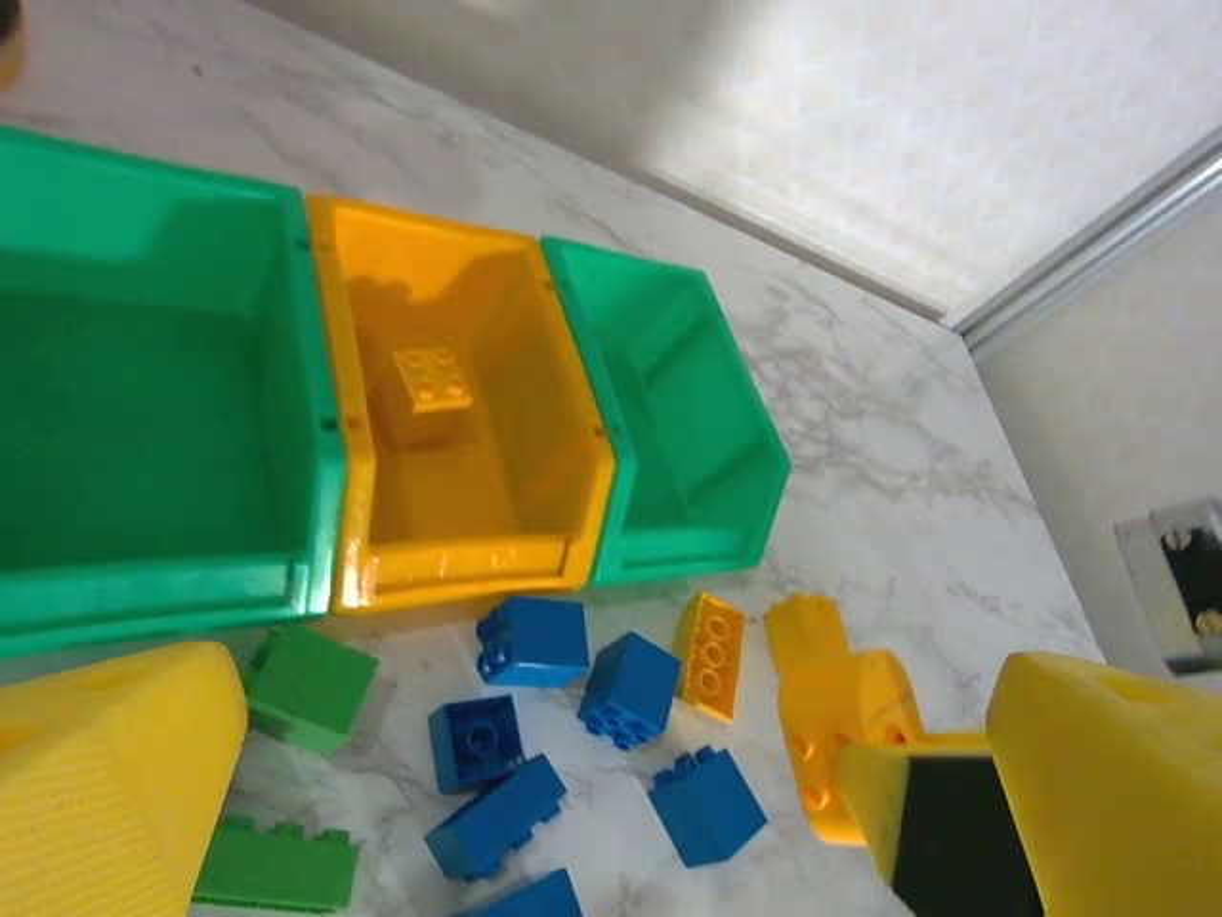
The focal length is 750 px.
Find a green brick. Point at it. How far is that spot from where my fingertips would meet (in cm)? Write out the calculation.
Where the fingertips would meet: pixel (616, 688), depth ~ 9.5 cm
Green brick: pixel (308, 682), depth ~ 27.2 cm
Ahead = object depth - fingertip depth = 27.2 - 9.5 = 17.7 cm
Right of the fingertips ~ -11.1 cm
Down from the fingertips ~ 5.4 cm
Total distance = sqrt(ahead**2 + right**2 + down**2) = sqrt(17.7**2 + (-11.1)**2 + 5.4**2) = 21.6 cm
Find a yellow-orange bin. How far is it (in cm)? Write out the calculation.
Pixel: (482, 459)
Edge pixels: (455, 224), (477, 597)
Size in pixels = sqrt((477 - 455)**2 + (597 - 224)**2) = 374 px
Real size ~ 18.2 cm
Depth = focal length * real size / size in pixels = 750 * 18.2 / 374 = 36.5 cm
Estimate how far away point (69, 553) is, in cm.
27.7
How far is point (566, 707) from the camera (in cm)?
35.5
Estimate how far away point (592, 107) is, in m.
0.611
